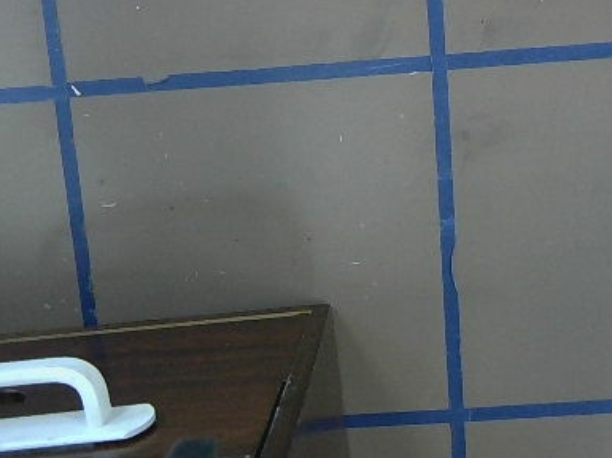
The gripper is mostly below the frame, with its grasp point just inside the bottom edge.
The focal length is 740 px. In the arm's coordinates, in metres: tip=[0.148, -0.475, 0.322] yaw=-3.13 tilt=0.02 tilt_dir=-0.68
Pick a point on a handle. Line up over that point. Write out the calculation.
Handle: pixel (100, 422)
Going straight down, the gripper lands at: (411, 224)
Gap right in the picture ≈ -0.145 m
Gap up in the picture ≈ -0.062 m
Picture right, in the arm's axes = (cos(yaw), sin(yaw)) = (cos(-3.13), sin(-3.13)) = (-1.000, -0.012)
Picture up, in the arm's axes = (-sin(yaw), cos(yaw)) = (0.012, -1.000)
Move = gap right × picture right + gap up × picture up = -0.145 × (-1.000, -0.012) + (-0.062) × (0.012, -1.000) = (0.144, 0.064) m
New position = tip + move = (0.148, -0.475) + (0.144, 0.064) = (0.292, -0.411) m
Distance to move = √(0.144² + 0.064²) = 0.158 m
Lined up already (within 0.02 m)? 0.158 ≥ 0.02, so no
